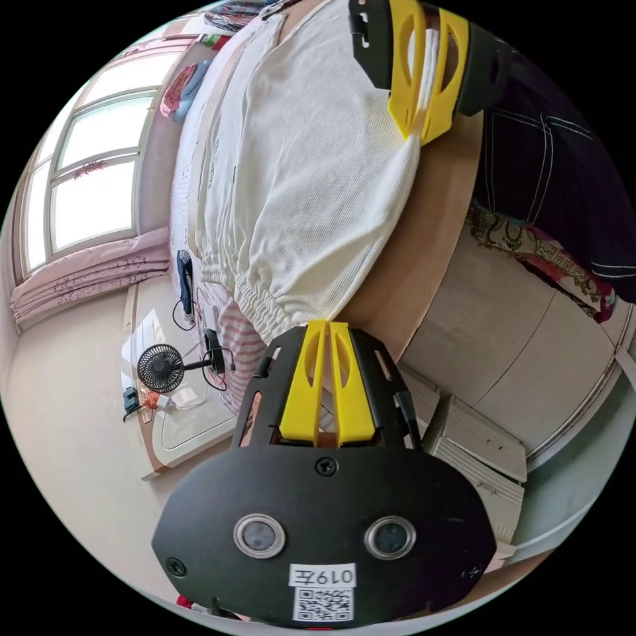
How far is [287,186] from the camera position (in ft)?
0.683

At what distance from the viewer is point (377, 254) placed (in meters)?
0.162

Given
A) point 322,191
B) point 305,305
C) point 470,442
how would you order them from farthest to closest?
1. point 470,442
2. point 305,305
3. point 322,191

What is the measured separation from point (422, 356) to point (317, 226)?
0.971 metres

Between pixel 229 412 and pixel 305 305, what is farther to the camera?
pixel 229 412

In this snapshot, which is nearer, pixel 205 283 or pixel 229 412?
pixel 205 283

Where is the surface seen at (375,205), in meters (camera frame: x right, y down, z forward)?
(0.050, -0.104, 0.144)

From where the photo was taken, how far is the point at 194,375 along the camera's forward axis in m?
1.030

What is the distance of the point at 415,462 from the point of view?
0.148ft

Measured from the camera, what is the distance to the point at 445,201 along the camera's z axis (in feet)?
0.392

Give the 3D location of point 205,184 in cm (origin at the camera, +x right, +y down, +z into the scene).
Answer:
(-38.4, -46.0, 45.3)

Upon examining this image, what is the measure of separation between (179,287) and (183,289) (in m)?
0.579

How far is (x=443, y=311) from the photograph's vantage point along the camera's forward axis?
2.630 ft

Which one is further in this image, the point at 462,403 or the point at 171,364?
the point at 462,403

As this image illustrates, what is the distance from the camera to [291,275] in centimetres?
24.6

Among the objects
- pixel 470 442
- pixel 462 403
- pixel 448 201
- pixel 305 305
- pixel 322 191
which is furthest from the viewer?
pixel 462 403

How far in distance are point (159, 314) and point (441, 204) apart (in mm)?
2219

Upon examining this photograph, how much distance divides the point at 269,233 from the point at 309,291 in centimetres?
10.6

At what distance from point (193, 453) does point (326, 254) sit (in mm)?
1127

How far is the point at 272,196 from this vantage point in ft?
0.732

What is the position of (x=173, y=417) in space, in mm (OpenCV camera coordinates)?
(-837, 540, 781)

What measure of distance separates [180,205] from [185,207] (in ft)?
0.888

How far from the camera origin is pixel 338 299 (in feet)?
0.689
